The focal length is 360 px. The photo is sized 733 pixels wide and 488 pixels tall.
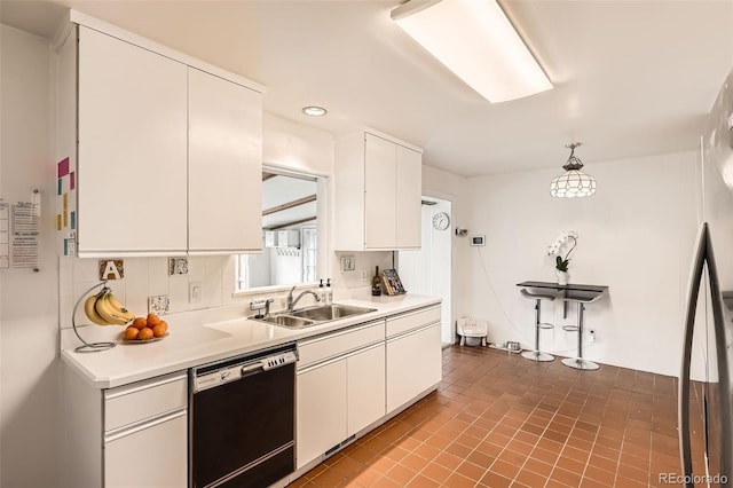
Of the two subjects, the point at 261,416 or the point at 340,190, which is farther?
the point at 340,190

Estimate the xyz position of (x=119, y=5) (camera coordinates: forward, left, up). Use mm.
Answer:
(1519, 1033, 999)

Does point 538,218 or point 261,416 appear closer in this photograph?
point 261,416

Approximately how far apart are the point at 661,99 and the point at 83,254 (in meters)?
3.51

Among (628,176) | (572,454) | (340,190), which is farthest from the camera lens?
(628,176)

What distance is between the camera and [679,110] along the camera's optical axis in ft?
8.74

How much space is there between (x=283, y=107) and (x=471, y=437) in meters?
2.79

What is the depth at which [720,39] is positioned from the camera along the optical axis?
174 centimetres

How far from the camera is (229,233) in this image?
6.94 ft

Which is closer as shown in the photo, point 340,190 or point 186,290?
point 186,290

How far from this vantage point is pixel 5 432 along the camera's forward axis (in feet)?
5.44

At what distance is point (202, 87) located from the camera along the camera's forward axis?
197cm

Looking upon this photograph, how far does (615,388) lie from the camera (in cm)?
361

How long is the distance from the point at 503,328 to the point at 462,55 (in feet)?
13.4

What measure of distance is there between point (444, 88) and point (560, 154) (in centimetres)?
234

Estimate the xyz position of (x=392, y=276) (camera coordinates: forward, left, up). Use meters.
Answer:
(3.78, -0.27, -0.34)

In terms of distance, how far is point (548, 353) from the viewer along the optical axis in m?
4.66

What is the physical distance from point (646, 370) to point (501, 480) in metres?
2.98

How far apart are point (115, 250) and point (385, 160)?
7.22 feet

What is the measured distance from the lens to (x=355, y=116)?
279 centimetres

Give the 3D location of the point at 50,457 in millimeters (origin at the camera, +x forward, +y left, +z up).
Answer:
(1776, 1544, -1045)

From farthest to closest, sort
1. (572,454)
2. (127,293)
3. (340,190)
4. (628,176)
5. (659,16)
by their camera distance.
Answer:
(628,176) > (340,190) > (572,454) > (127,293) > (659,16)

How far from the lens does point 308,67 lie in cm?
203
